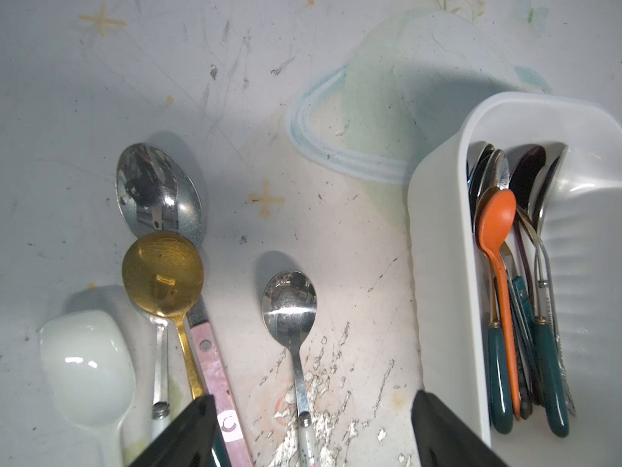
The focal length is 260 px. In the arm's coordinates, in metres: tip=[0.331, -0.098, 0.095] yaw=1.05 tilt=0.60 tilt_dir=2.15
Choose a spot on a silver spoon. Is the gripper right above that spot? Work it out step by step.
Silver spoon: pixel (289, 297)
Where the gripper would land: (280, 339)
Error right in the image ≈ 0.004 m
Error up in the image ≈ 0.027 m
Image right, in the arm's axes = (cos(yaw), sin(yaw)) = (cos(1.05), sin(1.05)) = (0.498, 0.867)
Image up, in the arm's axes = (-sin(yaw), cos(yaw)) = (-0.867, 0.498)
Move = error right × image right + error up × image up = 0.004 × (0.498, 0.867) + 0.027 × (-0.867, 0.498) = (-0.021, 0.017) m
New position = tip + move = (0.331, -0.098) + (-0.021, 0.017) = (0.310, -0.081) m
Length of the move = √((-0.021)² + 0.017²) = 0.027 m
Lined up (within 0.02 m)? 0.027 ≥ 0.02, so no
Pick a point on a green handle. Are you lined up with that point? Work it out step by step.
Green handle: pixel (554, 397)
Where the gripper would land: (280, 339)
Error right in the image ≈ 0.216 m
Error up in the image ≈ -0.055 m
Image right, in the arm's axes = (cos(yaw), sin(yaw)) = (cos(1.05), sin(1.05)) = (0.498, 0.867)
Image up, in the arm's axes = (-sin(yaw), cos(yaw)) = (-0.867, 0.498)
Move = error right × image right + error up × image up = 0.216 × (0.498, 0.867) + (-0.055) × (-0.867, 0.498) = (0.155, 0.160) m
New position = tip + move = (0.331, -0.098) + (0.155, 0.160) = (0.486, 0.062) m
Length of the move = √(0.155² + 0.160²) = 0.223 m
Lined up (within 0.02 m)? 0.223 ≥ 0.02, so no
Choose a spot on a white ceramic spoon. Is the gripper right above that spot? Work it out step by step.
White ceramic spoon: pixel (87, 365)
Where the gripper would land: (280, 339)
Error right in the image ≈ -0.102 m
Error up in the image ≈ -0.003 m
Image right, in the arm's axes = (cos(yaw), sin(yaw)) = (cos(1.05), sin(1.05)) = (0.498, 0.867)
Image up, in the arm's axes = (-sin(yaw), cos(yaw)) = (-0.867, 0.498)
Move = error right × image right + error up × image up = -0.102 × (0.498, 0.867) + (-0.003) × (-0.867, 0.498) = (-0.048, -0.090) m
New position = tip + move = (0.331, -0.098) + (-0.048, -0.090) = (0.283, -0.188) m
Length of the move = √((-0.048)² + (-0.090)²) = 0.102 m
Lined up (within 0.02 m)? 0.102 ≥ 0.02, so no
